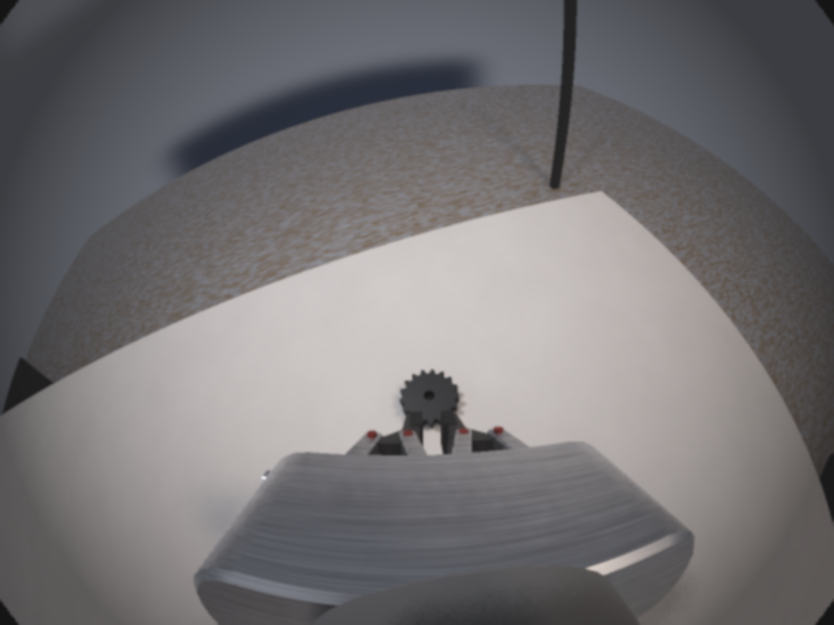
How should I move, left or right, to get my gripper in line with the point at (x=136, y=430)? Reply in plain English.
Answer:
Left, as far as I can tell.
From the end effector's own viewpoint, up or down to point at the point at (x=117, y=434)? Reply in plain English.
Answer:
Head down to aim at the point at (x=117, y=434).
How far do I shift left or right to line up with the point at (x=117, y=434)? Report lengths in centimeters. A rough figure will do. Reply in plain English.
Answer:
Should be 32 cm to the left.
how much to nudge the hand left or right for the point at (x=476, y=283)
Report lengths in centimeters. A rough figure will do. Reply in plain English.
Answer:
Around 5 cm to the right.
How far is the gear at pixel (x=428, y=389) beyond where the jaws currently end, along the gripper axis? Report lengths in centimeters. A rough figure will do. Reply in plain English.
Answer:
Approximately 5 cm.
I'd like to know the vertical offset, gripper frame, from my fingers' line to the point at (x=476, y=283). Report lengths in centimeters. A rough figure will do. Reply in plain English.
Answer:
Approximately 8 cm up.
